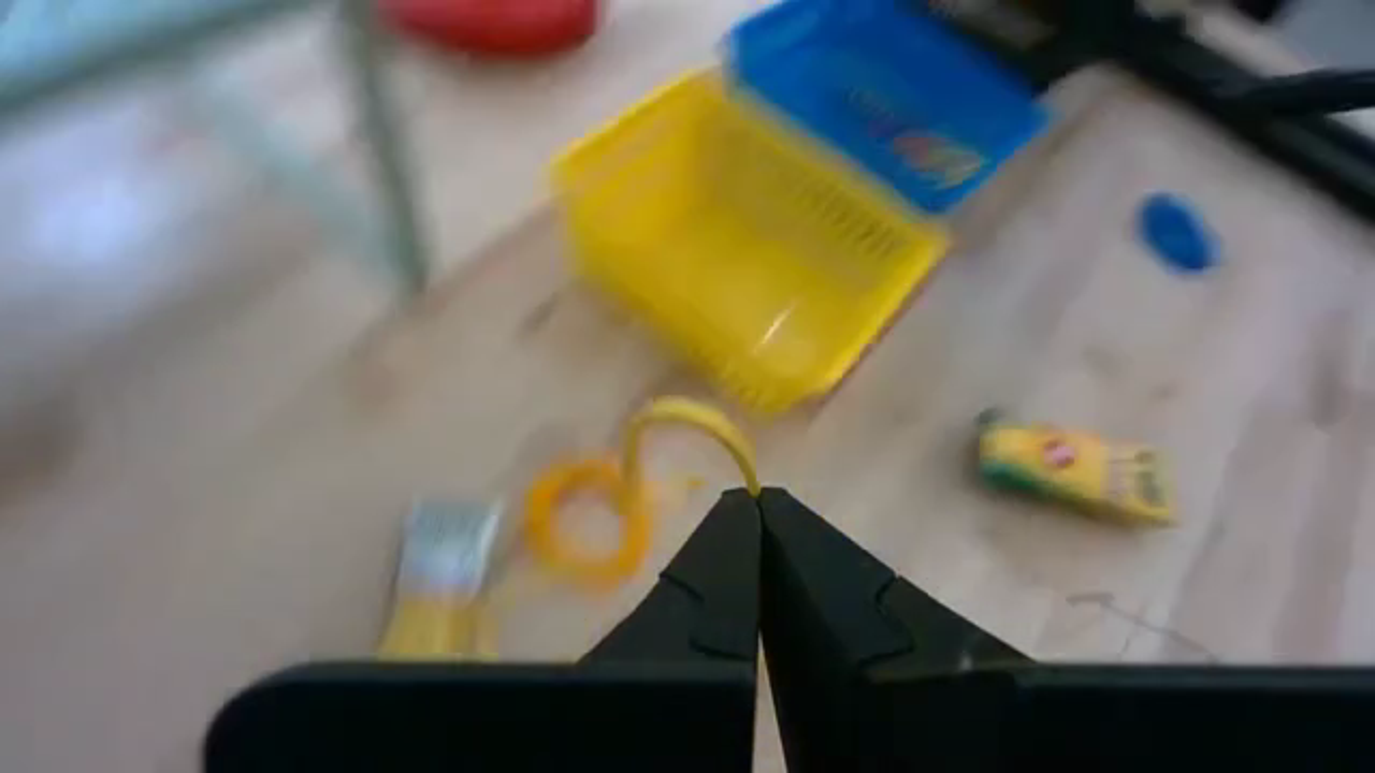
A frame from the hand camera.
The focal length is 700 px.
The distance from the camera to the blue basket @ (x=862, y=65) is 42.8 cm.
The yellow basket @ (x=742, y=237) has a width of 15.0 cm.
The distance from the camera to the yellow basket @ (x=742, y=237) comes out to 36.6 cm.
